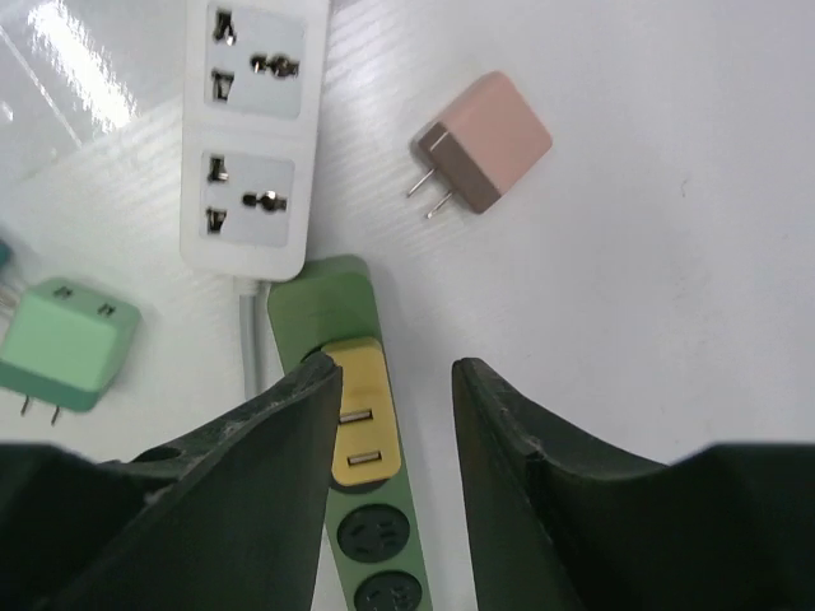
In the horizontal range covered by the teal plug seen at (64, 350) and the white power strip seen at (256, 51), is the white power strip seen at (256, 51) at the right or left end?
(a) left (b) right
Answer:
b
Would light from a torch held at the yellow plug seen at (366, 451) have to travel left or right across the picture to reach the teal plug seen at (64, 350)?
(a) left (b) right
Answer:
a
